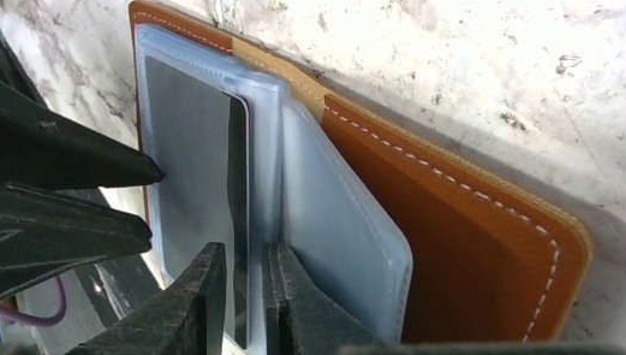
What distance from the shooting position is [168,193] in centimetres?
17.6

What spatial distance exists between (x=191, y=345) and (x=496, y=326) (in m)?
0.054

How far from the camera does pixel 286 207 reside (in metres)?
0.136

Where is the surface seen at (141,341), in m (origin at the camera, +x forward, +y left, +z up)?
(0.076, 0.026, -0.025)

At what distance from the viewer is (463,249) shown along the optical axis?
9.7cm

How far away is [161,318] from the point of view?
87 millimetres

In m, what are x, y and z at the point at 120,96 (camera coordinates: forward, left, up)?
(0.223, 0.085, 0.035)

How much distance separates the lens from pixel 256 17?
0.439ft

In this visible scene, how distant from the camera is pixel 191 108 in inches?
5.89

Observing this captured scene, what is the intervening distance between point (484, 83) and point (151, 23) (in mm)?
117

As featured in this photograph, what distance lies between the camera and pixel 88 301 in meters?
0.376

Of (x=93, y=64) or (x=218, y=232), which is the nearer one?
(x=218, y=232)

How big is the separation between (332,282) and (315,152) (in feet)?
0.096

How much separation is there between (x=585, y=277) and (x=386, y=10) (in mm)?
59

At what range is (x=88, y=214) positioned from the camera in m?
0.147

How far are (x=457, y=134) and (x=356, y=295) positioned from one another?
0.038 m

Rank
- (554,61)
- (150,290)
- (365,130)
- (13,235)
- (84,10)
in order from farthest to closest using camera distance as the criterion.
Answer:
(150,290)
(84,10)
(13,235)
(365,130)
(554,61)

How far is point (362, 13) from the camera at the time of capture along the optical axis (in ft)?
0.352

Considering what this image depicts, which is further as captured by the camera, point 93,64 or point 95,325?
point 95,325

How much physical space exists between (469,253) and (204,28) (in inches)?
3.77

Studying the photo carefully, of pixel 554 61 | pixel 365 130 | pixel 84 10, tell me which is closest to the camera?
pixel 554 61

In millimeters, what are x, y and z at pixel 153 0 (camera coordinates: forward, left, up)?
(175, 55, 60)
